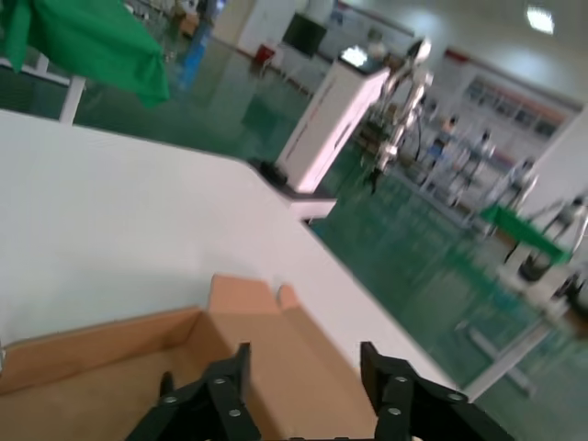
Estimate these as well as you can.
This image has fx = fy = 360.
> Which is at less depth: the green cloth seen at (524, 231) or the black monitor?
the green cloth
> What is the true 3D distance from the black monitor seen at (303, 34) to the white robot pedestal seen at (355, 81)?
about 358 centimetres
